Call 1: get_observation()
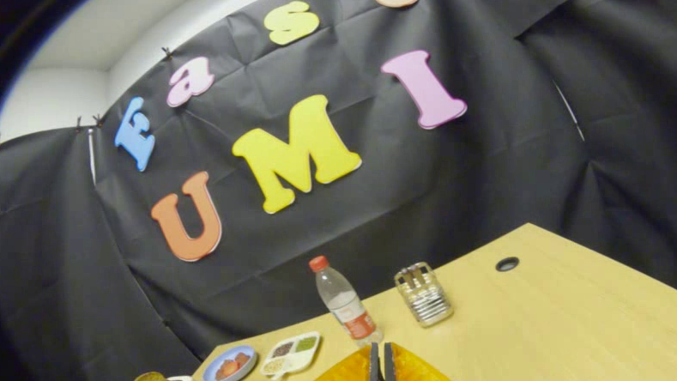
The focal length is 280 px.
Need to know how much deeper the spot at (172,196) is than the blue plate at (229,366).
About 14.5 inches further away.
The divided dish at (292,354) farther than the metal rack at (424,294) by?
It's 3.0 inches farther away.
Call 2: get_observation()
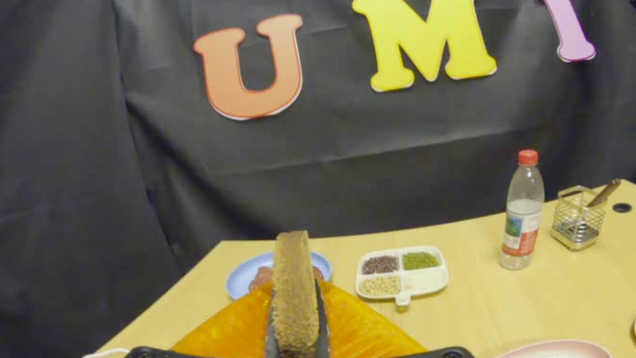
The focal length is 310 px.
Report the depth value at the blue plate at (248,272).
I'd say 23.6 inches.
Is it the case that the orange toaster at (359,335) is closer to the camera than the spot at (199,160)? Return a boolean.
True
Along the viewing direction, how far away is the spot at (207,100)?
Looks like 32.1 inches.
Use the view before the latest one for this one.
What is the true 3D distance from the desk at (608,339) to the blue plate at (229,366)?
I'd say 33.4 inches.
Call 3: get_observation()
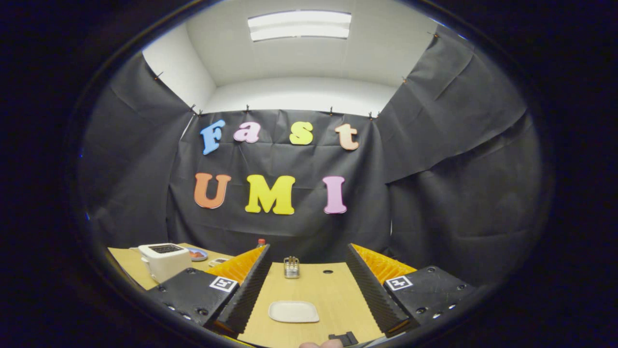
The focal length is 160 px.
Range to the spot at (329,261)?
It's 38.2 inches away.
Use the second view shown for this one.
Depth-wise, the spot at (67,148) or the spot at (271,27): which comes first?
The spot at (67,148), by the look of it.
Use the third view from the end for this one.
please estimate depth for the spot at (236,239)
It's roughly 35.5 inches from the lens.
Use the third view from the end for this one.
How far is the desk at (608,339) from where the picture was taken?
That's 6.4 inches.
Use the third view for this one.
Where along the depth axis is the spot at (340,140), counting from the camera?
The depth is 49.1 inches.
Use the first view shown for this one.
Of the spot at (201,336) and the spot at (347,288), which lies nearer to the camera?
The spot at (347,288).
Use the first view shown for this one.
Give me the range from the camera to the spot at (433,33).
Roughly 30.0 inches from the viewpoint.
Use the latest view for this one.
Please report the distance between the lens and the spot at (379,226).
It's 39.7 inches away.
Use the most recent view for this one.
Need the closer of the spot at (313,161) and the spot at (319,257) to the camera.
Should be the spot at (319,257).
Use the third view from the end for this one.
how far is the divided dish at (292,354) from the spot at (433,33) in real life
Just about 45.8 inches.
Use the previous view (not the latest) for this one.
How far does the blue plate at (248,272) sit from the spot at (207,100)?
Looks like 21.8 inches.
